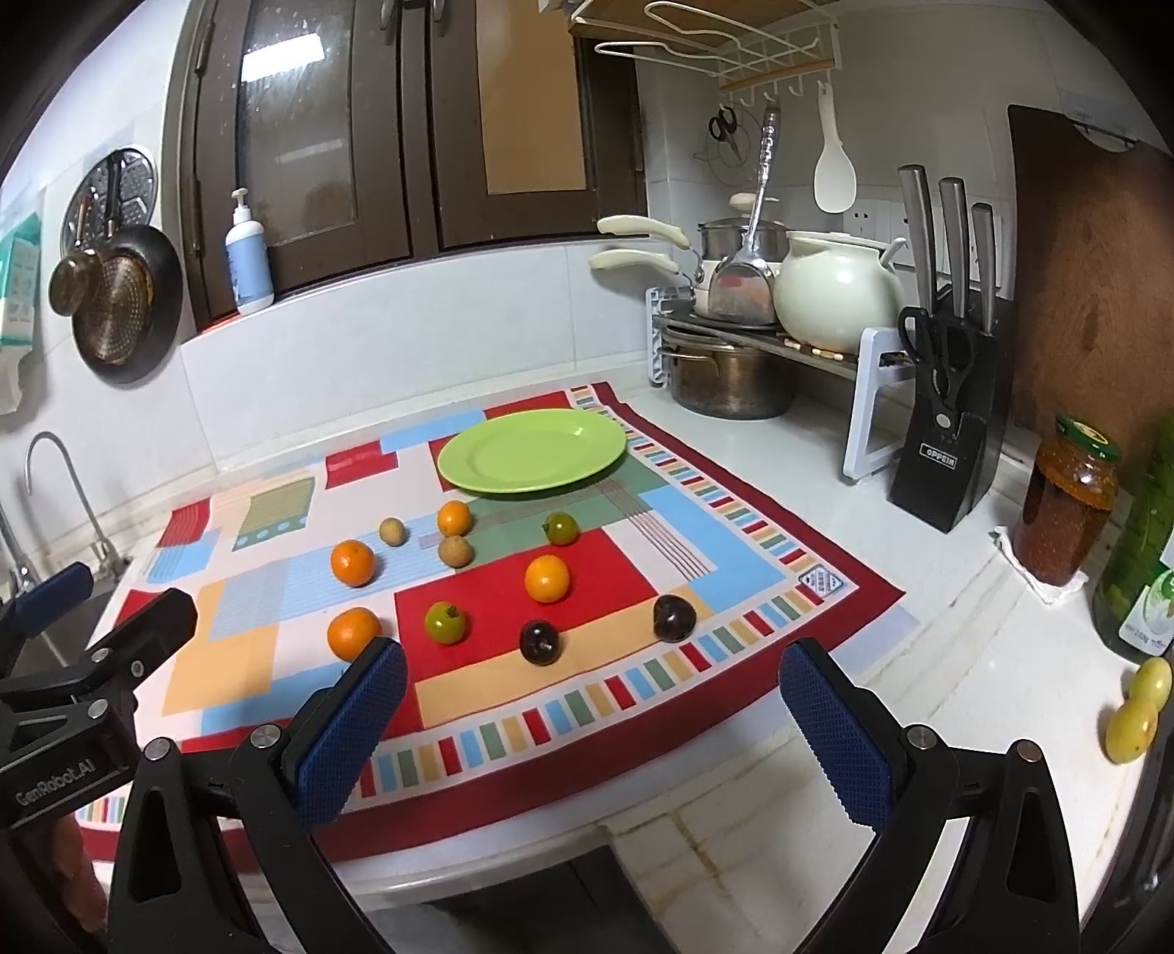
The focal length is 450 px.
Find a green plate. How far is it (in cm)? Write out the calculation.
Location: (523, 452)
Edges: (436, 465), (624, 436)
Apparent span = √((624 − 436)² + (465 − 436)²) = 190 px
Real span ≈ 22.0 cm
Distance from the camera = focal length × real span / apparent span = 450 × 22.0 / 190 = 52.1 cm
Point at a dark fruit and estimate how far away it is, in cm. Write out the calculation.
Location: (674, 617)
Edges: (675, 595), (675, 642)
Apparent span = 642 − 595 = 47 px
Real span ≈ 3.0 cm
Distance from the camera = focal length × real span / apparent span = 450 × 3.0 / 47 = 28.7 cm
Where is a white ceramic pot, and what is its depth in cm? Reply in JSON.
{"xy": [837, 286], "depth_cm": 36.4}
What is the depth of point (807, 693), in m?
0.089
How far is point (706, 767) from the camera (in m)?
0.204
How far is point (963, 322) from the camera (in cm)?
24.6
